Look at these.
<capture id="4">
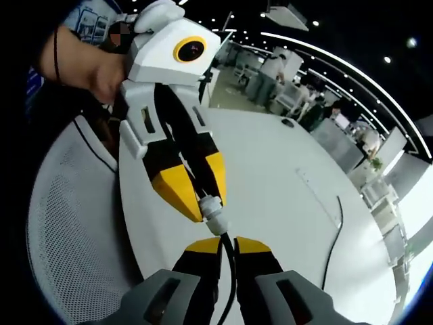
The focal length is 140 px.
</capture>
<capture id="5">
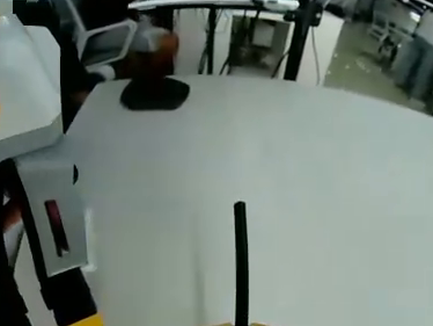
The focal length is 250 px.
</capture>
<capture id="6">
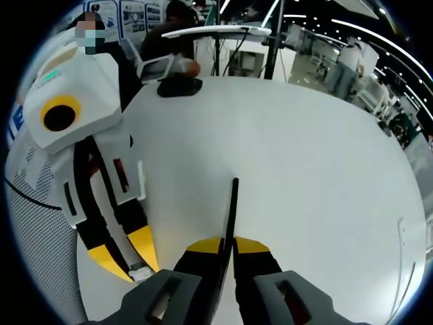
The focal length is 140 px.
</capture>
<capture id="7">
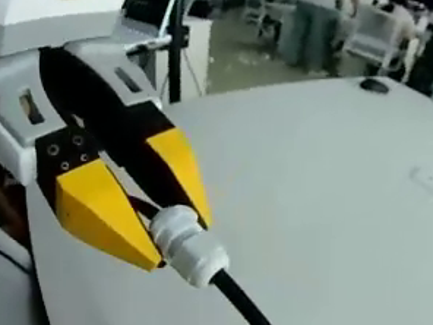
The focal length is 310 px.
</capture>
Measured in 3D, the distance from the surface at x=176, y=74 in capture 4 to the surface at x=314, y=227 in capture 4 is 49cm.
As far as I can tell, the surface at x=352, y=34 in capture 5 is 389cm from the camera.
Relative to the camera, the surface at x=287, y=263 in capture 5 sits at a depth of 18cm.
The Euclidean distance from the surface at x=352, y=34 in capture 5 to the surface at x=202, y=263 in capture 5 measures 534cm.
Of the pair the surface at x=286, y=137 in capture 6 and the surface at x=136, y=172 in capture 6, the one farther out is the surface at x=286, y=137 in capture 6.
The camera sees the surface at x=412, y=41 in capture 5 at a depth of 211cm.
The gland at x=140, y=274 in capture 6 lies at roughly 8cm from the camera.
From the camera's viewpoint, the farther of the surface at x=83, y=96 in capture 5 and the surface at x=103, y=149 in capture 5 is the surface at x=83, y=96 in capture 5.
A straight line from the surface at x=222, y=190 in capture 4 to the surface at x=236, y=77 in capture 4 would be 485cm long.
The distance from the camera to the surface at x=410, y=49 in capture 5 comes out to 220cm.
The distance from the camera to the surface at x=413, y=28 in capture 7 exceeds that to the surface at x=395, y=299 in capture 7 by 236cm.
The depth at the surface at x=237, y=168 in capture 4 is 41cm.
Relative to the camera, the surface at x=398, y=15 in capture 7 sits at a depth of 234cm.
